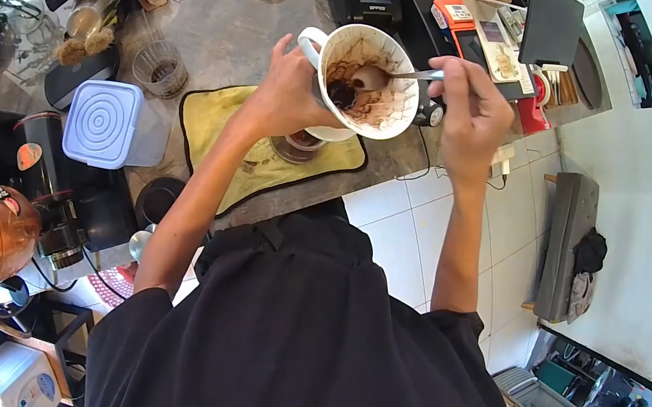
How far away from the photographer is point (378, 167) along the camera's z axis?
0.575 meters

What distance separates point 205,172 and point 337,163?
11.33 inches

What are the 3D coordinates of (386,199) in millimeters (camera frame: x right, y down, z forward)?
(329, -21, 1576)

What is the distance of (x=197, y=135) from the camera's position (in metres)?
0.477

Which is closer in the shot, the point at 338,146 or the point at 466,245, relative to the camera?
the point at 466,245

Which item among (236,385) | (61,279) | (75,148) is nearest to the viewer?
(236,385)

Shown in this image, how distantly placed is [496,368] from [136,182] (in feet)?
9.728

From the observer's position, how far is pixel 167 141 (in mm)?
462

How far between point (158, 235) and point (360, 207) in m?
1.257

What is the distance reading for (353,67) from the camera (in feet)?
0.981

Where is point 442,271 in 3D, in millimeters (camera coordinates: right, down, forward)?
(155, 87, 363)

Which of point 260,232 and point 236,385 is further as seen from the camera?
point 260,232

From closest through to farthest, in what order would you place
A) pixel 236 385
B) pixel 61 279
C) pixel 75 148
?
pixel 236 385, pixel 75 148, pixel 61 279

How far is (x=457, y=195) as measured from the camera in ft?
0.901

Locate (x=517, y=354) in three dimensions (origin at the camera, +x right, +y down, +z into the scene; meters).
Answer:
(2.068, 1.496, 2.300)

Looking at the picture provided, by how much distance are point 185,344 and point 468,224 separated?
0.292 meters

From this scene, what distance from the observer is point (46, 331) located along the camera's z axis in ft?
3.325

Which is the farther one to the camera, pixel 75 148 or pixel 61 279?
pixel 61 279

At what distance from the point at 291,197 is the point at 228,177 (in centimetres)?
22.4

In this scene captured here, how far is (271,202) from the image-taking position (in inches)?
20.54

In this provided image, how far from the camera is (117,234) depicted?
0.429 m

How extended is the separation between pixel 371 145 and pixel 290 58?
312mm

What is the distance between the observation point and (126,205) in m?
0.437
